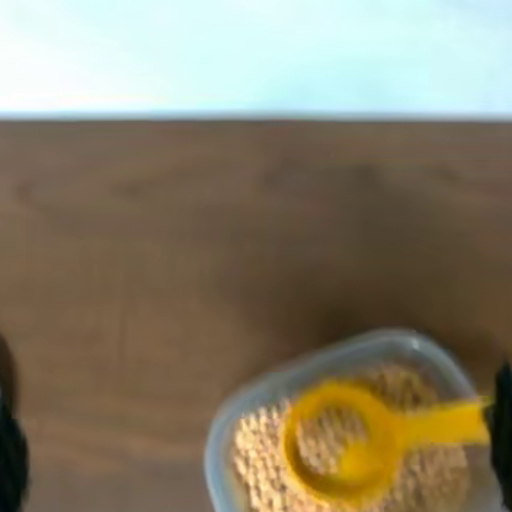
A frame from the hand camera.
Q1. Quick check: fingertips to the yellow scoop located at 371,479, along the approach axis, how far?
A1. 11.3 centimeters

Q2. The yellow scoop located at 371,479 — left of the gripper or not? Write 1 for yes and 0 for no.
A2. 0

